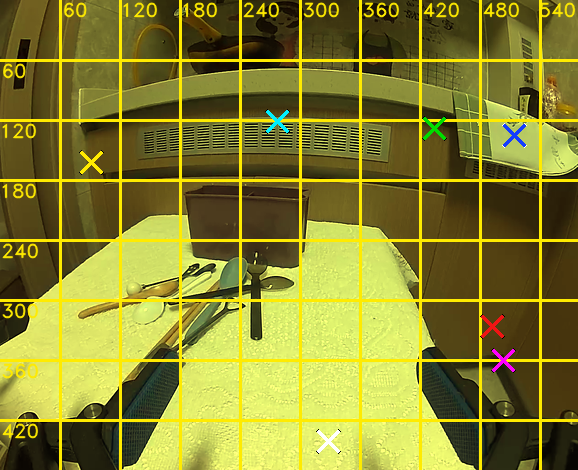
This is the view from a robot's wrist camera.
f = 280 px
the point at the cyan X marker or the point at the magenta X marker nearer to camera the point at the cyan X marker
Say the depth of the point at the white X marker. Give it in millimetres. approx. 160 millimetres
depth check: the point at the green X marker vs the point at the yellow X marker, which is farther the point at the yellow X marker
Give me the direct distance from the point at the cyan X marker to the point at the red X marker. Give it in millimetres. approx. 845 millimetres
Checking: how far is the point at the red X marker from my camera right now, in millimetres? approx. 673 millimetres
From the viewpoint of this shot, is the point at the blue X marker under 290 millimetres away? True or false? false
